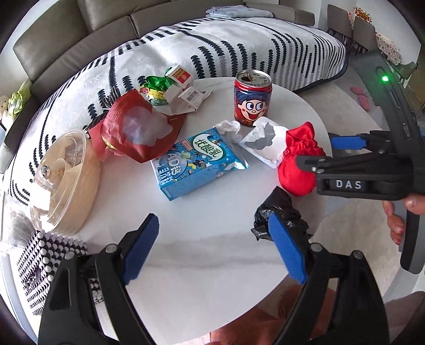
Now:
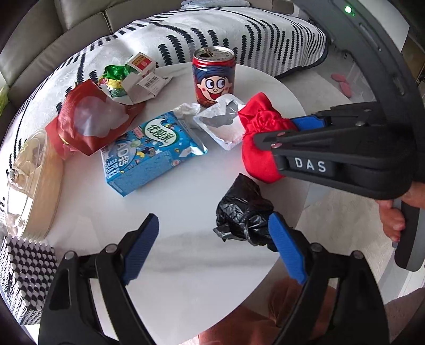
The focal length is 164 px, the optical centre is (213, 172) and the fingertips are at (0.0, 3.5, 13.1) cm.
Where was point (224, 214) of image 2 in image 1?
[261, 217]
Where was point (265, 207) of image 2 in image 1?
[295, 215]
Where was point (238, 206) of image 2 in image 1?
[274, 212]
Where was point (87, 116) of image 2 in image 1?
[136, 125]
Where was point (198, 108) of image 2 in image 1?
[238, 126]
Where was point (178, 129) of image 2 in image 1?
[223, 145]
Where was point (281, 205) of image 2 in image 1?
[307, 215]
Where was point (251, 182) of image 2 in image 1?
[285, 194]
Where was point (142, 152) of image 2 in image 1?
[193, 163]
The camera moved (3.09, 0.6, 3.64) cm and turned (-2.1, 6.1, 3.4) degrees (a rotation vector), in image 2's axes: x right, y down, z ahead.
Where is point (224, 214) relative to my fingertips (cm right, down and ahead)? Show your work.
In image 1: (261, 217)
Lens distortion: too large to triangulate
Depth ~ 16.2 cm
Right of the camera ~ 1.1 cm
Down from the camera ~ 4.3 cm
Offset = (right, down, depth) - fingertips = (1.1, 4.3, 16.2) - (0.0, 3.5, 13.1) = (1.1, 0.8, 3.1) cm
Is that point where the fingertips would close? no
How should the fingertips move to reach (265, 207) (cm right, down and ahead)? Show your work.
In image 1: (295, 215)
Lens distortion: too large to triangulate
Depth ~ 14.6 cm
Right of the camera ~ 4.9 cm
Down from the camera ~ 3.3 cm
Offset = (right, down, depth) - fingertips = (4.9, 3.3, 14.6) - (0.0, 3.5, 13.1) = (4.9, -0.2, 1.5) cm
Is that point where the fingertips would close? maybe
